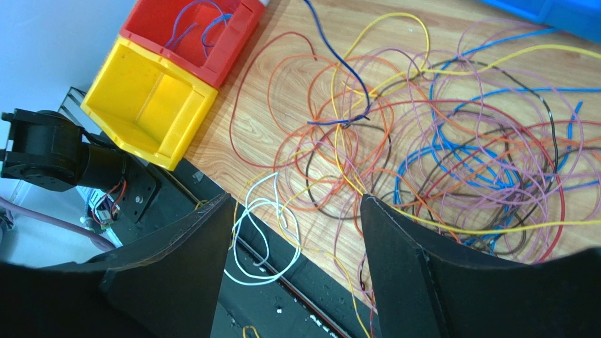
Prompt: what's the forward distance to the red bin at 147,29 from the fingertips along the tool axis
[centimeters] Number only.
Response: 35.8

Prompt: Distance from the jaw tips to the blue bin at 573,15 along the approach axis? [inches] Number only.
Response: 5.2

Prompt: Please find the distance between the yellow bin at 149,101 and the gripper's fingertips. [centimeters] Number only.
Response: 43.4

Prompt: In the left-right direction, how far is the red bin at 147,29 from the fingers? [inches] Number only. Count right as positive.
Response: -8.7

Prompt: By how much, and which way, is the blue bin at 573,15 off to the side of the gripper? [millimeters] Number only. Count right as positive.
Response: 191

